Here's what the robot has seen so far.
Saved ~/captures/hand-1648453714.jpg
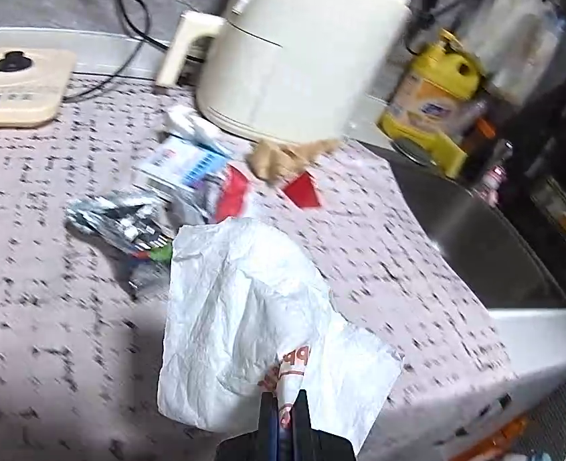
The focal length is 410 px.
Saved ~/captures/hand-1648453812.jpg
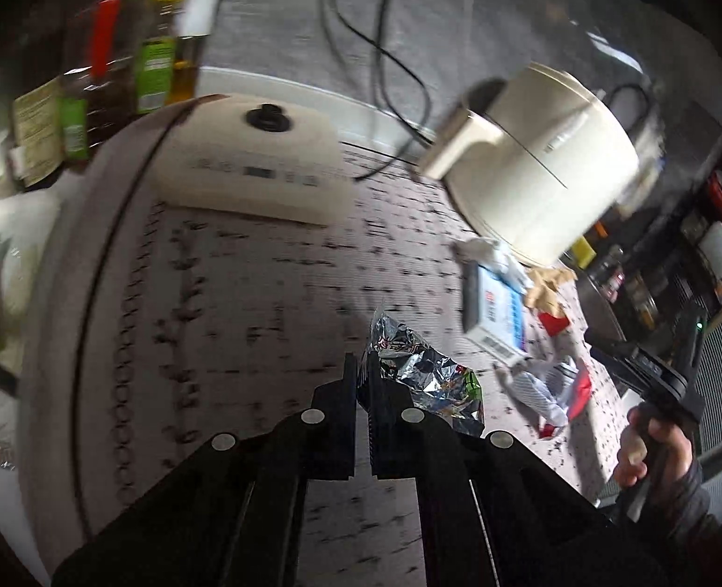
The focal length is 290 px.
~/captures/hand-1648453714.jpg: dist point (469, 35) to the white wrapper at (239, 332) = 0.78 meters.
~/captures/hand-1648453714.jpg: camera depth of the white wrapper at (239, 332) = 0.13 meters.
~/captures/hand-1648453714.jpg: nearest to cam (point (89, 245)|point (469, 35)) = Point (89, 245).
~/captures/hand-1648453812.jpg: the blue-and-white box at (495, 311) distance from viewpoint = 0.24 meters.
